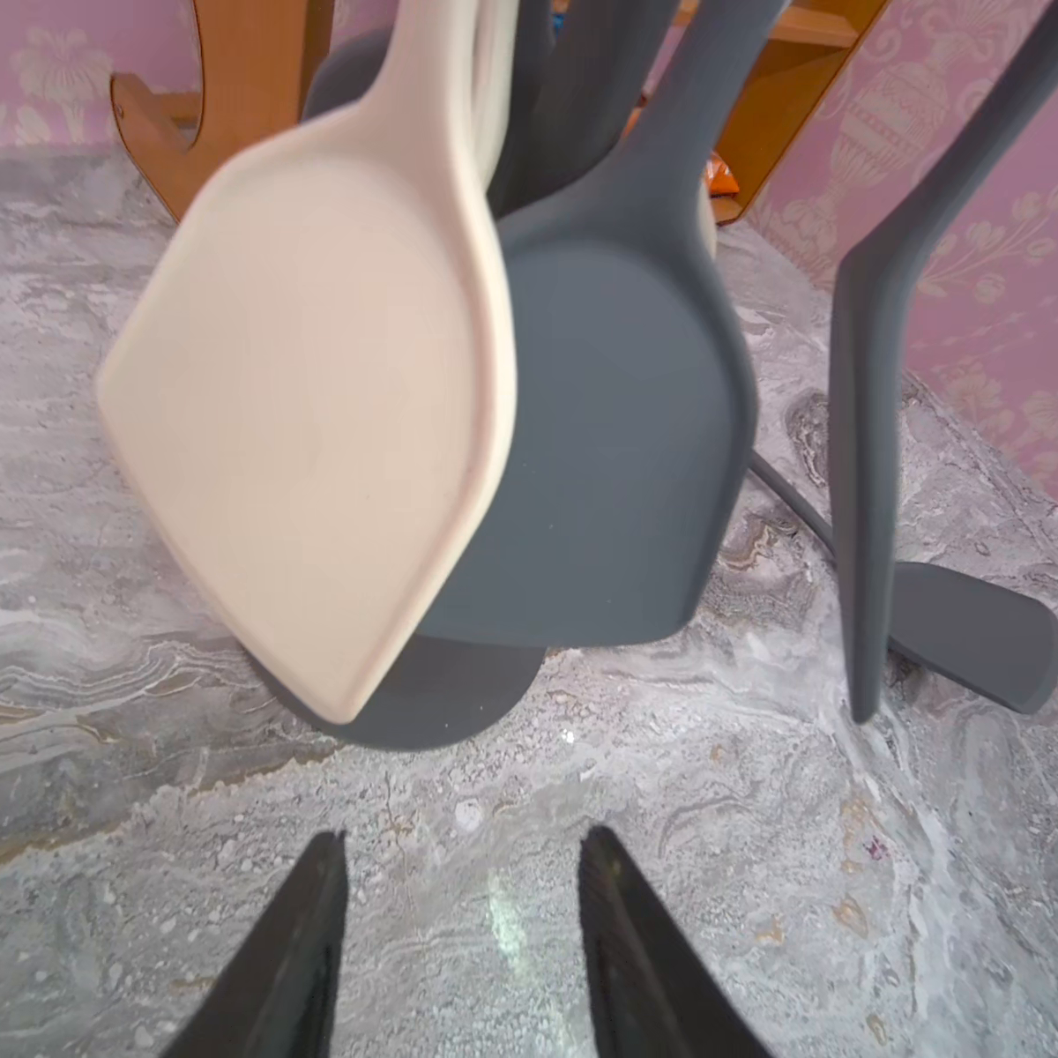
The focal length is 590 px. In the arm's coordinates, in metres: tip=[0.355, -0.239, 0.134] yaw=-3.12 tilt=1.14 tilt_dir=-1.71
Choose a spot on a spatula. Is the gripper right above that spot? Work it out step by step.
Spatula: pixel (304, 383)
Going straight down, the gripper lands at: (343, 927)
Gap right in the image ≈ -0.039 m
Gap up in the image ≈ 0.069 m
Image right, in the arm's axes = (cos(yaw), sin(yaw)) = (cos(-3.12), sin(-3.12)) = (-1.000, -0.022)
Image up, in the arm's axes = (-sin(yaw), cos(yaw)) = (0.022, -1.000)
Move = gap right * image right + gap up * image up = -0.039 * (-1.000, -0.022) + 0.069 * (0.022, -1.000) = (0.041, -0.068) m
Target = tip + move = (0.355, -0.239) + (0.041, -0.068) = (0.396, -0.307) m
Distance to move = sqrt(0.041^2 + (-0.068)^2) = 0.079 m
Lined up (within 0.02 m)? 0.079 >= 0.02, so no
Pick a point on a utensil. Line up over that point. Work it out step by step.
Utensil: pixel (586, 563)
Going straight down, the gripper lands at: (343, 927)
Gap right in the image ≈ 0.030 m
Gap up in the image ≈ 0.058 m
Image right, in the arm's axes = (cos(yaw), sin(yaw)) = (cos(-3.12), sin(-3.12)) = (-1.000, -0.022)
Image up, in the arm's axes = (-sin(yaw), cos(yaw)) = (0.022, -1.000)
Move = gap right * image right + gap up * image up = 0.030 * (-1.000, -0.022) + 0.058 * (0.022, -1.000) = (-0.029, -0.059) m
Target = tip + move = (0.355, -0.239) + (-0.029, -0.059) = (0.326, -0.298) m
Distance to move = sqrt((-0.029)^2 + (-0.059)^2) = 0.066 m
Lined up to begin with (within 0.02 m)? 0.066 >= 0.02, so no
